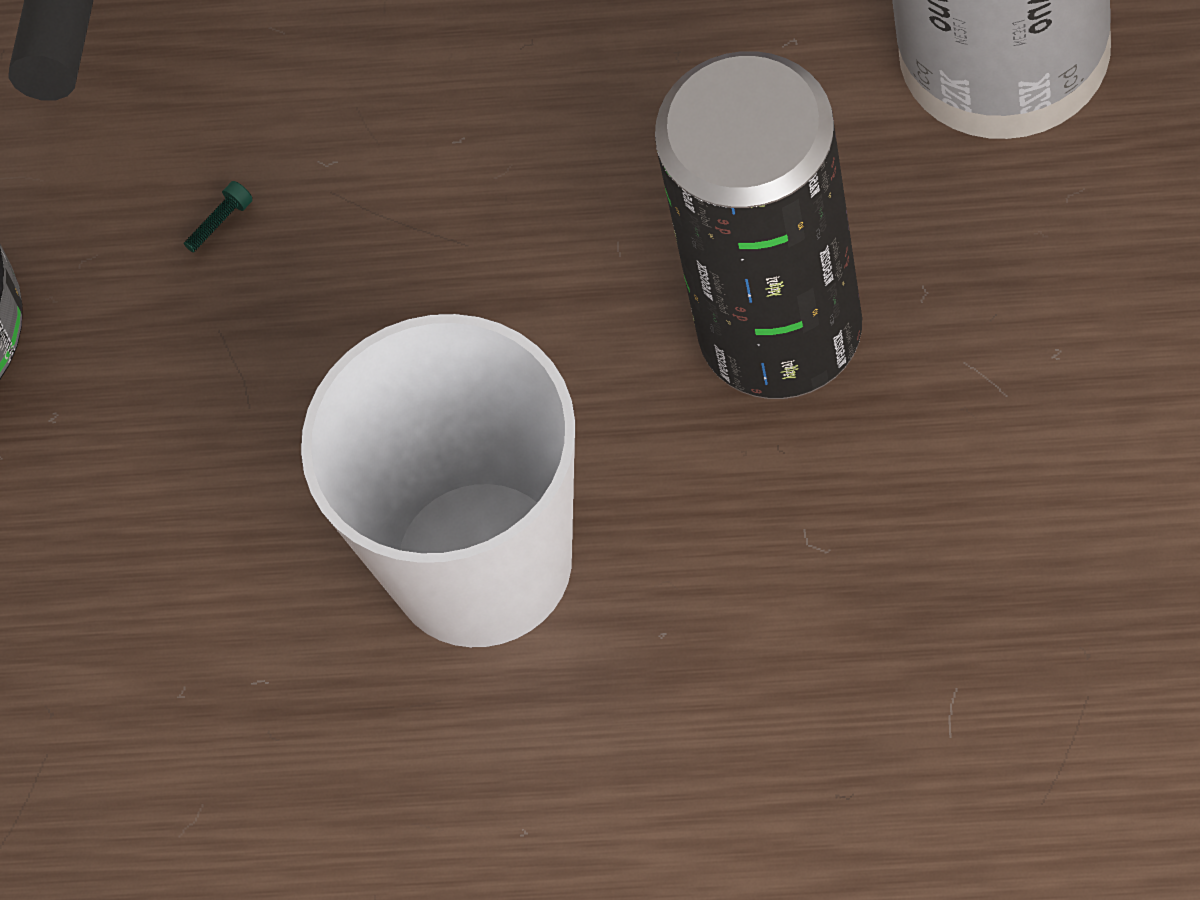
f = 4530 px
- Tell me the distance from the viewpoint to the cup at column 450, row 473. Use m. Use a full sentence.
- In camera coordinates, the cup at column 450, row 473 has a depth of 1.43 m.
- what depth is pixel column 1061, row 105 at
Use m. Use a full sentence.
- From the viewpoint of this photo, pixel column 1061, row 105 is 1.47 m away.
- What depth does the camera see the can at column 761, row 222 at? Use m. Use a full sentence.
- The depth of the can at column 761, row 222 is 1.34 m.
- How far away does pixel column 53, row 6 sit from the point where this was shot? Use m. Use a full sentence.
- The distance between the camera and pixel column 53, row 6 comes out to 1.46 m.
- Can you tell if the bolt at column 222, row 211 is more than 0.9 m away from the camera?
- Yep.
